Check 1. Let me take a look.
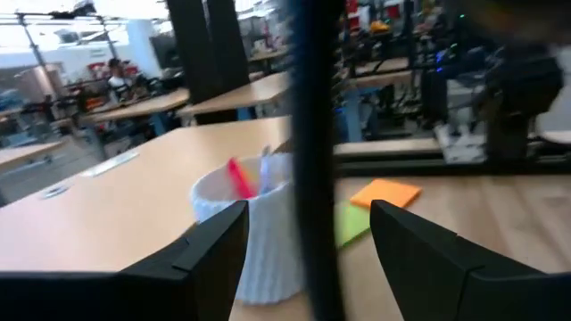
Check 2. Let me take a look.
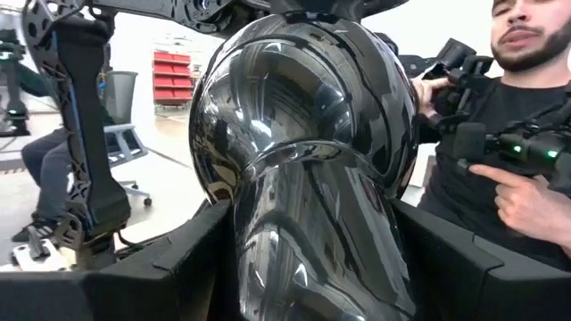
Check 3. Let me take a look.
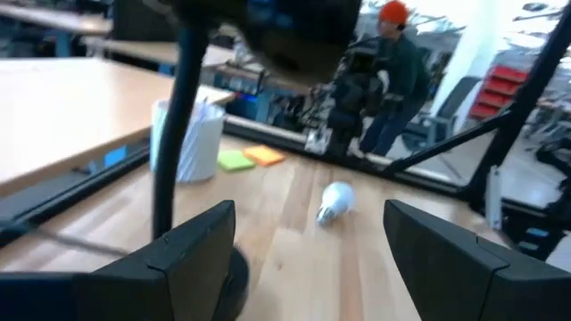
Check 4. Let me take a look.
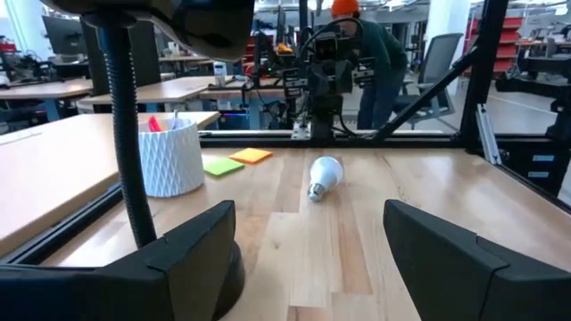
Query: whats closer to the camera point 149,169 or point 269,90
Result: point 149,169
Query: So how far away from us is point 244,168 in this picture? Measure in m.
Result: approximately 0.642 m
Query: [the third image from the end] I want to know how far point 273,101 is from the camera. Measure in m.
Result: approximately 0.098 m
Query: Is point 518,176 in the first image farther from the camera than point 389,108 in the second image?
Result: yep
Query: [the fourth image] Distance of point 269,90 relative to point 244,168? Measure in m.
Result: approximately 1.604 m
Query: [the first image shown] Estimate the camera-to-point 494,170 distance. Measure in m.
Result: approximately 0.432 m
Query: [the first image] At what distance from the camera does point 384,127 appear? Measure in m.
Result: approximately 2.940 m
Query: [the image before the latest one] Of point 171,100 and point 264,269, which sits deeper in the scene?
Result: point 264,269
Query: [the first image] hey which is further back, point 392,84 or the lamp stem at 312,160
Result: point 392,84
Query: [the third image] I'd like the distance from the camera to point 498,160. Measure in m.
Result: approximately 0.679 m
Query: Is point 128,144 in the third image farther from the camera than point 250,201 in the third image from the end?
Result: yep
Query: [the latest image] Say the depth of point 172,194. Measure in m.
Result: approximately 0.509 m
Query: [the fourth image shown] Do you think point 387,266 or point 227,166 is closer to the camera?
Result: point 387,266
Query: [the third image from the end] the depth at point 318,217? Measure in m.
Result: approximately 0.076 m
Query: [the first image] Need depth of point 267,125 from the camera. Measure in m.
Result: approximately 1.115 m
